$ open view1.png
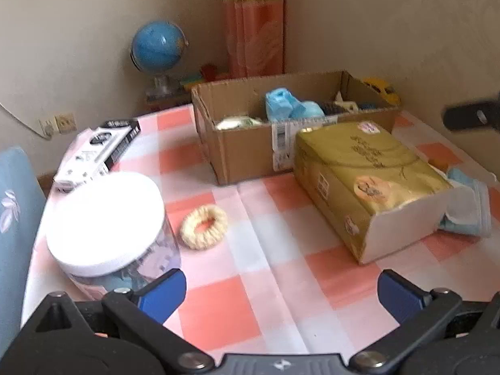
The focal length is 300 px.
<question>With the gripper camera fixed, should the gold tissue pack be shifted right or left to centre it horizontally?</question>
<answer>left</answer>
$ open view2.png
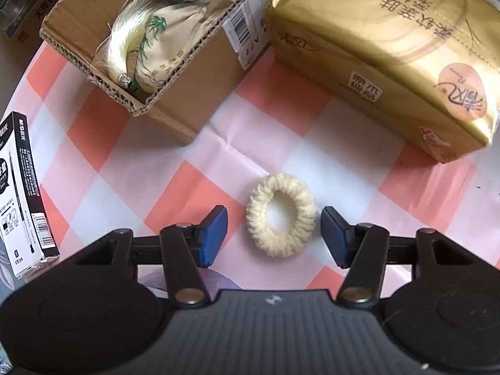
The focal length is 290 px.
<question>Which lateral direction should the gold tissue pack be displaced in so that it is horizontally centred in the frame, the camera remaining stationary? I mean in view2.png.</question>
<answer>left</answer>
